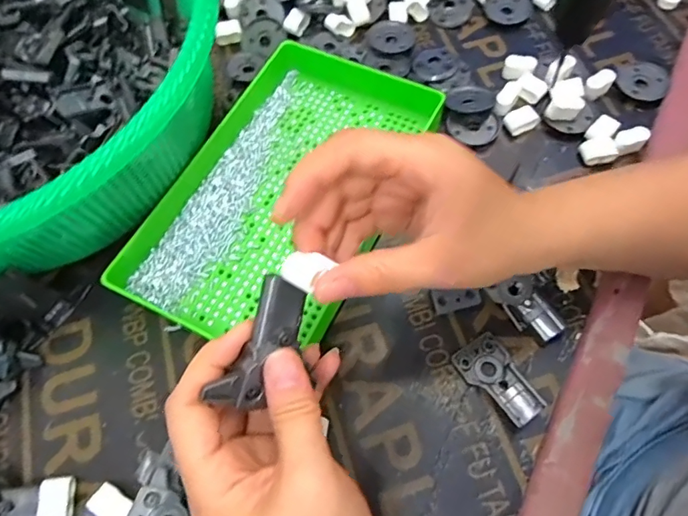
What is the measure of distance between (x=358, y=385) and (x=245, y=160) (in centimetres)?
19.7

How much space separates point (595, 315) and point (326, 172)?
0.746 ft

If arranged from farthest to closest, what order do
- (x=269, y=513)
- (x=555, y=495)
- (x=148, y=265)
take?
(x=148, y=265) > (x=555, y=495) > (x=269, y=513)

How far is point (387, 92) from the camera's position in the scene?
394 millimetres

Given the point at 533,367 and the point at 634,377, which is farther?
the point at 634,377

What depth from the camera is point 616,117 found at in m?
0.388

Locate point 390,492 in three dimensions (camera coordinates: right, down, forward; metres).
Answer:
(0.029, 0.144, 0.293)

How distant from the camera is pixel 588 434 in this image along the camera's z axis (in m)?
0.290

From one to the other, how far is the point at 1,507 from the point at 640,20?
2.049 feet

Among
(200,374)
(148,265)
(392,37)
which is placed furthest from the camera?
(392,37)

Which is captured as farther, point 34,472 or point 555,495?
point 34,472

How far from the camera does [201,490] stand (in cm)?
19.0

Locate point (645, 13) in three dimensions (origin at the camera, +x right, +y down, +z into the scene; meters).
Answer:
(0.286, -0.232, 0.444)

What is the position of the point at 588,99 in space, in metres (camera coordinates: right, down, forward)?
(0.204, -0.132, 0.393)

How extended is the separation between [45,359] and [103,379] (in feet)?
0.157

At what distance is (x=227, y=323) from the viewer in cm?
33.7

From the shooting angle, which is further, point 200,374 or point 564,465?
point 564,465

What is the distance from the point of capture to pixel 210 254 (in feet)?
1.168

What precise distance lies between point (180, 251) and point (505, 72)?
0.312 meters

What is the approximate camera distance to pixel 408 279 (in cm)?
20.8

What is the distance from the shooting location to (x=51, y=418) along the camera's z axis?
33.2 cm

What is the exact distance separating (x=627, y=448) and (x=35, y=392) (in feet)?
1.537

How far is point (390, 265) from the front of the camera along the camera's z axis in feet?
0.673
